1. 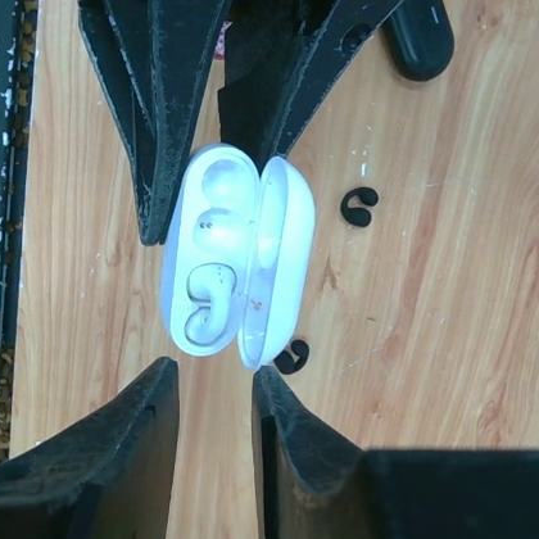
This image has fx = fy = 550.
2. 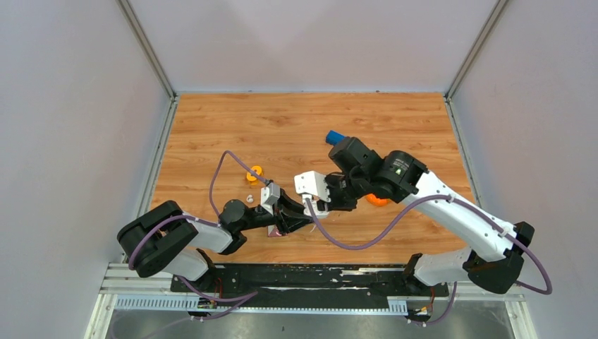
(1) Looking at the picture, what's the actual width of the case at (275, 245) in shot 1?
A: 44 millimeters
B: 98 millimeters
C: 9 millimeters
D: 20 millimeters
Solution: A
